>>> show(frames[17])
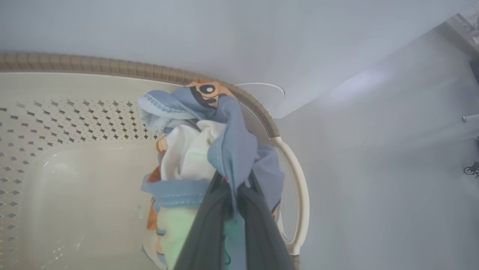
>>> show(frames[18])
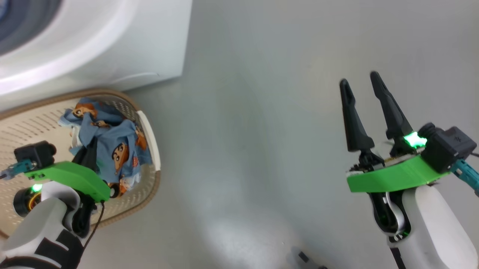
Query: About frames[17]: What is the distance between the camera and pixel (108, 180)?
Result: approximately 277 millimeters
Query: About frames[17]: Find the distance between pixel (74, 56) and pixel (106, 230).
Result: approximately 242 millimeters
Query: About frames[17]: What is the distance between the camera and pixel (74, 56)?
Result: approximately 136 millimeters
